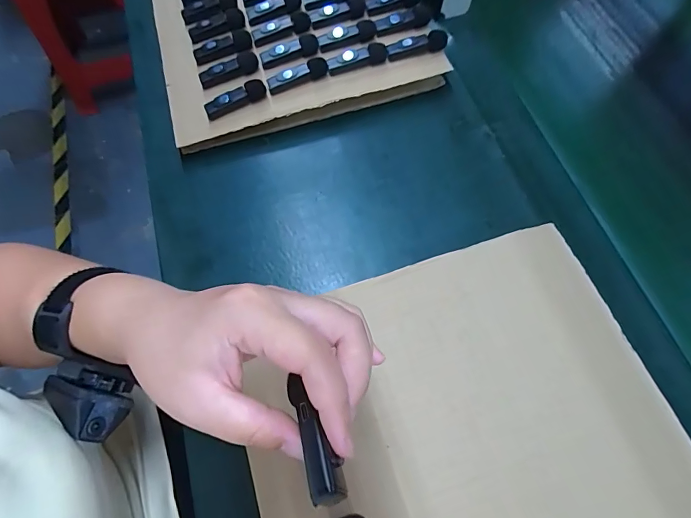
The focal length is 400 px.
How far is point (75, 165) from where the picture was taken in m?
1.288

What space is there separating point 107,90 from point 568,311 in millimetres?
1587

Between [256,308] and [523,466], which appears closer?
[256,308]

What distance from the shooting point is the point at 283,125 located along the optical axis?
16.93 inches

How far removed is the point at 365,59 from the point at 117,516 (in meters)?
0.443

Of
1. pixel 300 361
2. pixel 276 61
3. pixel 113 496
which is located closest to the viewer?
pixel 300 361

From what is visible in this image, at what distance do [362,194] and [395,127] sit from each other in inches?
3.51

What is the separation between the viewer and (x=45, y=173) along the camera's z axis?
1.312 metres

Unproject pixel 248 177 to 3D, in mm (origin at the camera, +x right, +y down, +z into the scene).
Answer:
(-102, -86, 419)

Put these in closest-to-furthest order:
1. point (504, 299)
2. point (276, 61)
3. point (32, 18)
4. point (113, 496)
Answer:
point (113, 496) < point (504, 299) < point (276, 61) < point (32, 18)

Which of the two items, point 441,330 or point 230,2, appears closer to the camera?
point 441,330

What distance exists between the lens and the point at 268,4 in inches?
17.81

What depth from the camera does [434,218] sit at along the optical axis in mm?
386

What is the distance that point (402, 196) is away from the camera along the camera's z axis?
39.8 centimetres

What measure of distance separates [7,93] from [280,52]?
62.39 inches

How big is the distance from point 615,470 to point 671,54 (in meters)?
0.650

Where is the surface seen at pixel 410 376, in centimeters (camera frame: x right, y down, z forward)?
(5.0, 9.1, 30.6)

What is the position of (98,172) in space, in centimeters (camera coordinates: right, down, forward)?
(-78.6, -27.6, 127.2)

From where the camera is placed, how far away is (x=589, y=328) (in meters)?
0.310

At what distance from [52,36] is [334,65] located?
128.3 centimetres

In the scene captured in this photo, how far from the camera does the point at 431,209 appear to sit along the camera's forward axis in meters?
0.391

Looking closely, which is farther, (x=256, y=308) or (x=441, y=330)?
(x=441, y=330)

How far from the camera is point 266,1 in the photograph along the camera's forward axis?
45.4 cm
